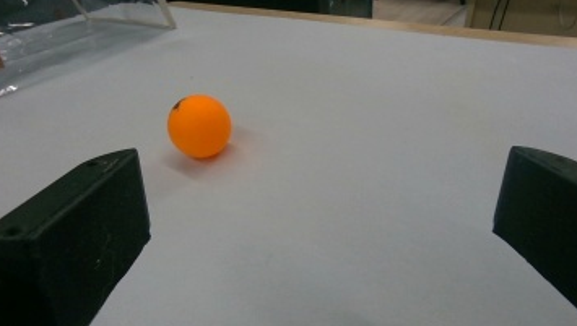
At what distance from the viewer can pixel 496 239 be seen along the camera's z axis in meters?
0.157

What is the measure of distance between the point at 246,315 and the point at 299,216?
58 mm

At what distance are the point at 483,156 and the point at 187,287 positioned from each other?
0.178 metres

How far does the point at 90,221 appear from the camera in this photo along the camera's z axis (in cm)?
6.7

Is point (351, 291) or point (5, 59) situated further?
point (5, 59)

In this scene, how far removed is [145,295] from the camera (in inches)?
6.07

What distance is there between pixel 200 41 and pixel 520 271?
1.356 feet

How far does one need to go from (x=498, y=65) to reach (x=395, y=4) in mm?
2420

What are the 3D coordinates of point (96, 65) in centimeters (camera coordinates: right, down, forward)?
(-22.0, -11.2, 40.9)

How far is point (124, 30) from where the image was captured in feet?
1.708

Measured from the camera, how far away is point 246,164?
225 mm

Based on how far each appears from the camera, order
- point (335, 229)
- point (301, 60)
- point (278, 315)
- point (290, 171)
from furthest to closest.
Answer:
point (301, 60) → point (290, 171) → point (335, 229) → point (278, 315)

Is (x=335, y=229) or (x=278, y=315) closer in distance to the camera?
(x=278, y=315)

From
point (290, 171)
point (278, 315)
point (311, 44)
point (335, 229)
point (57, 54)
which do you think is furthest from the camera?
point (57, 54)

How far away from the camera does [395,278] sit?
0.484ft

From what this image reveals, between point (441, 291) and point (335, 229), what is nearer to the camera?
point (441, 291)

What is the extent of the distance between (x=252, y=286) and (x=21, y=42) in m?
0.546

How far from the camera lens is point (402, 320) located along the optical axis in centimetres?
13.3

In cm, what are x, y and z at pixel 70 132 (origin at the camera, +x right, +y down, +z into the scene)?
(-17.4, -2.5, 28.5)

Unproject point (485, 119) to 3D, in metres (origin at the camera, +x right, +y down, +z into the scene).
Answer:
(0.134, -0.030, 0.238)

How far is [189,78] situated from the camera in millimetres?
350

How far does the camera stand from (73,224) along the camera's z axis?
63 millimetres

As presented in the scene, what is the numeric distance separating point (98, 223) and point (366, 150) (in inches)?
7.03
